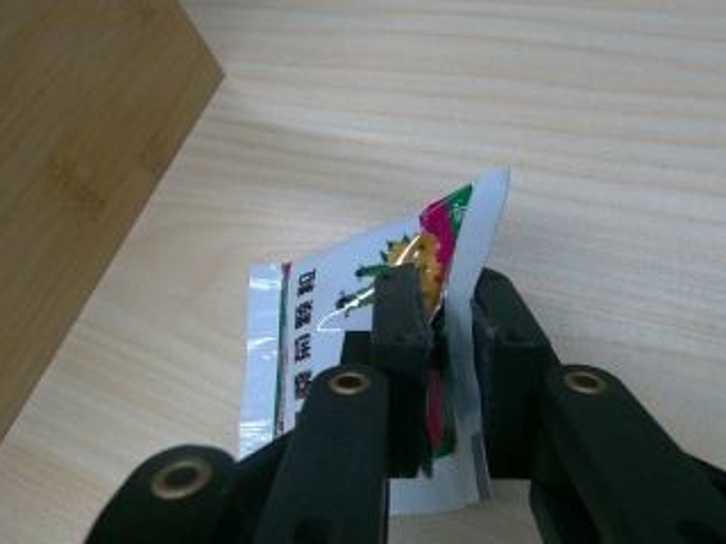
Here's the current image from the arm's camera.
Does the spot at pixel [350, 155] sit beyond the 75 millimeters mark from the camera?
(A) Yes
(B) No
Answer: A
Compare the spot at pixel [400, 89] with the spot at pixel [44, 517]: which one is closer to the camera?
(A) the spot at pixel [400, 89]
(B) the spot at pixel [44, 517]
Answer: B
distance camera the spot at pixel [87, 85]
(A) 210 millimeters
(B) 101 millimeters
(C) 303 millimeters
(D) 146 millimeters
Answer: D
